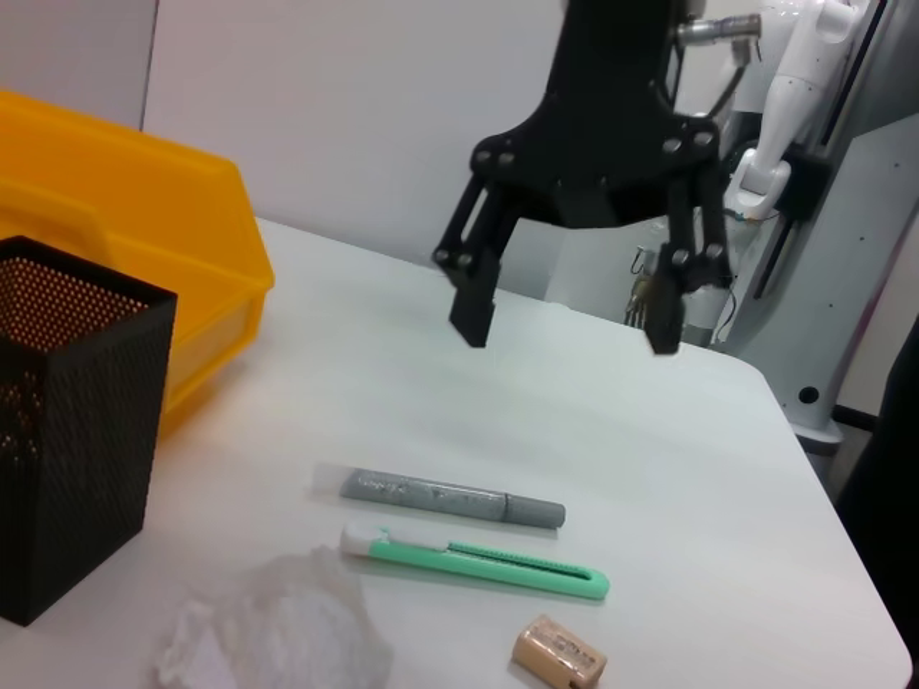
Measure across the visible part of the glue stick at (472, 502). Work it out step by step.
Actual size ~ 13.0 cm
Opposite edges: (313, 477), (564, 517)
Size in pixels = sqrt((564 - 313)**2 + (517 - 477)**2) = 254 px
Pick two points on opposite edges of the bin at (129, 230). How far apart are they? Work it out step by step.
Actual size ~ 18.2 cm
Opposite edges: (38, 101), (239, 354)
Size in pixels = sqrt((239 - 38)**2 + (354 - 101)**2) = 323 px
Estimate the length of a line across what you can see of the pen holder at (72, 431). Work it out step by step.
Actual size ~ 12.0 cm
Opposite edges: (89, 261), (89, 573)
Size in pixels = 573 - 261 = 312 px
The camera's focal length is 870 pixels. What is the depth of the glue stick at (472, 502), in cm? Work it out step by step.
Distance from the camera = focal length * actual size / size in pixels = 870 * 13.0 / 254 = 44.5 cm
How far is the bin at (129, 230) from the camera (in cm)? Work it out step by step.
Distance from the camera = focal length * actual size / size in pixels = 870 * 18.2 / 323 = 49.0 cm
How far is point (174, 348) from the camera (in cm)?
40.2
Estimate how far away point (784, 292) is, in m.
1.98
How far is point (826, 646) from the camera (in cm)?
42.7
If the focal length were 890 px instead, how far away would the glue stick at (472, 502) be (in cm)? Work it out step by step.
Distance from the camera = focal length * actual size / size in pixels = 890 * 13.0 / 254 = 45.6 cm
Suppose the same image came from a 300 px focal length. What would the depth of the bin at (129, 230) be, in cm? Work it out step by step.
Distance from the camera = focal length * actual size / size in pixels = 300 * 18.2 / 323 = 16.9 cm
